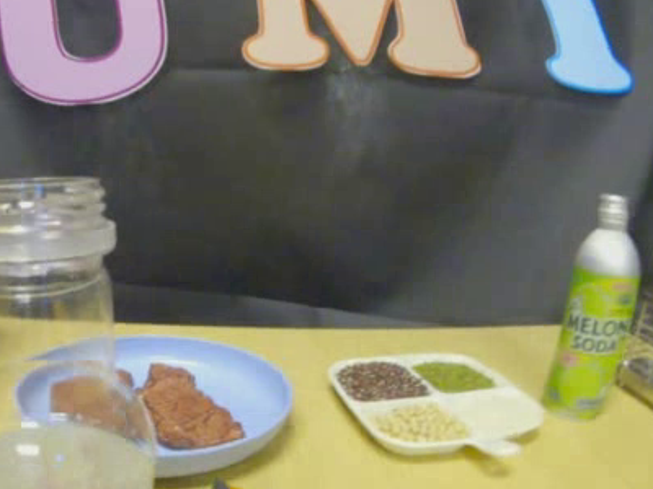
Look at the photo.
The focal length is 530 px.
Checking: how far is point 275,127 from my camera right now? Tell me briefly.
Depth: 0.713 m.
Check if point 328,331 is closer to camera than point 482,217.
yes
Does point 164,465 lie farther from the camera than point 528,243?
no
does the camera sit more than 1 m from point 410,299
no
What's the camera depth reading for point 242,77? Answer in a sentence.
I'd estimate 0.700 m.
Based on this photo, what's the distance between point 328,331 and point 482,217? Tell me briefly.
About 0.333 m.
